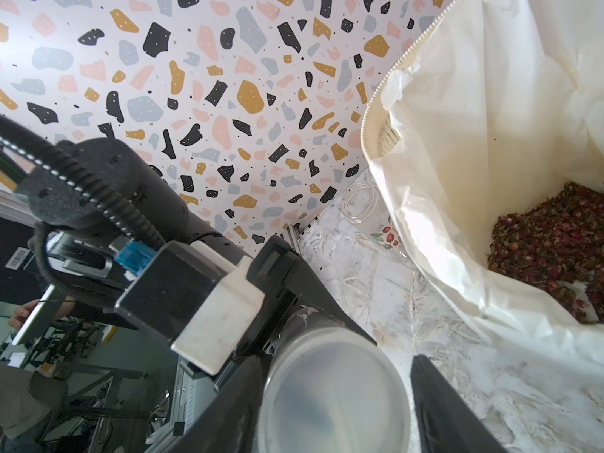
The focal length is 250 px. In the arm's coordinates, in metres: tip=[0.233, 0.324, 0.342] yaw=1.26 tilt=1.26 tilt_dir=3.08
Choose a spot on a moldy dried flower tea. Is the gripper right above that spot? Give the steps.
Moldy dried flower tea: pixel (575, 255)
Where the gripper would land: (510, 430)
Gap right in the picture ≈ 0.135 m
Gap up in the picture ≈ 0.153 m
Picture right, in the arm's axes = (cos(yaw), sin(yaw)) = (cos(1.26), sin(1.26)) = (0.306, 0.952)
Picture up, in the arm's axes = (-sin(yaw), cos(yaw)) = (-0.952, 0.306)
Move = gap right × picture right + gap up × picture up = 0.135 × (0.306, 0.952) + 0.153 × (-0.952, 0.306) = (-0.104, 0.175) m
New position = tip + move = (0.233, 0.324) + (-0.104, 0.175) = (0.129, 0.499) m
Length of the move = √((-0.104)² + 0.175²) = 0.204 m
Lined up (within 0.02 m)? 0.204 ≥ 0.02, so no
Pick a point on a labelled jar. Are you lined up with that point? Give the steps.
Labelled jar: pixel (372, 219)
Where the gripper would land: (510, 430)
Gap right in the picture ≈ -0.071 m
Gap up in the picture ≈ 0.235 m
Picture right, in the arm's axes = (cos(yaw), sin(yaw)) = (cos(1.26), sin(1.26)) = (0.306, 0.952)
Picture up, in the arm's axes = (-sin(yaw), cos(yaw)) = (-0.952, 0.306)
Move = gap right × picture right + gap up × picture up = -0.071 × (0.306, 0.952) + 0.235 × (-0.952, 0.306) = (-0.245, 0.004) m
New position = tip + move = (0.233, 0.324) + (-0.245, 0.004) = (-0.012, 0.328) m
Length of the move = √((-0.245)² + 0.004²) = 0.245 m
Lined up (within 0.02 m)? 0.245 ≥ 0.02, so no
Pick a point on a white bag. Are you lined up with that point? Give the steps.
White bag: pixel (489, 97)
Where the gripper would land: (510, 430)
Gap right in the picture ≈ 0.112 m, ignoring height (the point only appears left of the landing spot because of the viewpoint)
Gap up in the picture ≈ 0.227 m
Picture right, in the arm's axes = (cos(yaw), sin(yaw)) = (cos(1.26), sin(1.26)) = (0.306, 0.952)
Picture up, in the arm's axes = (-sin(yaw), cos(yaw)) = (-0.952, 0.306)
Move = gap right × picture right + gap up × picture up = 0.112 × (0.306, 0.952) + 0.227 × (-0.952, 0.306) = (-0.182, 0.176) m
New position = tip + move = (0.233, 0.324) + (-0.182, 0.176) = (0.051, 0.500) m
Length of the move = √((-0.182)² + 0.176²) = 0.253 m
Lined up (within 0.02 m)? 0.253 ≥ 0.02, so no
